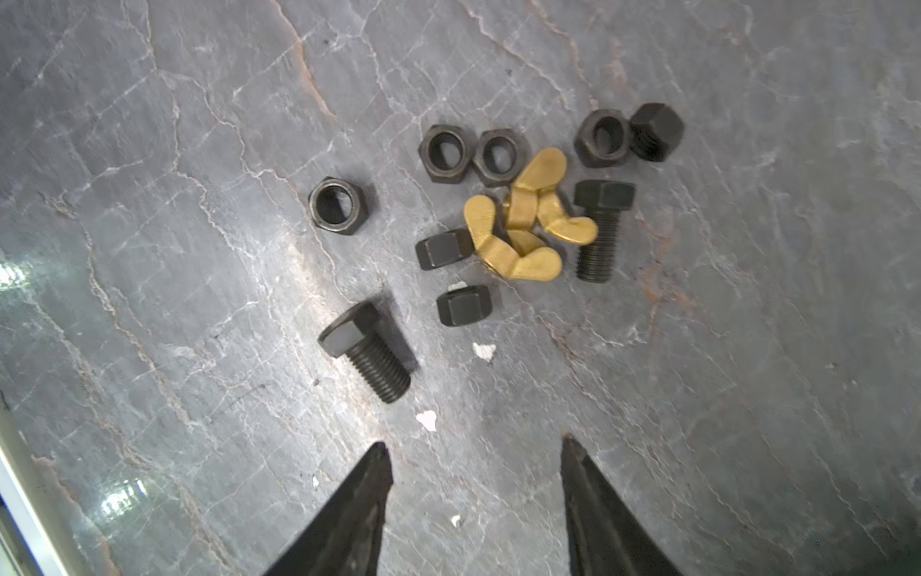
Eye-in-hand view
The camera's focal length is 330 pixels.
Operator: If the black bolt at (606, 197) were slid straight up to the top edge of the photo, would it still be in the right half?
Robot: Yes.
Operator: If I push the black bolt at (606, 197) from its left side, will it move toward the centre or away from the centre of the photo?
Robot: Away from the centre.
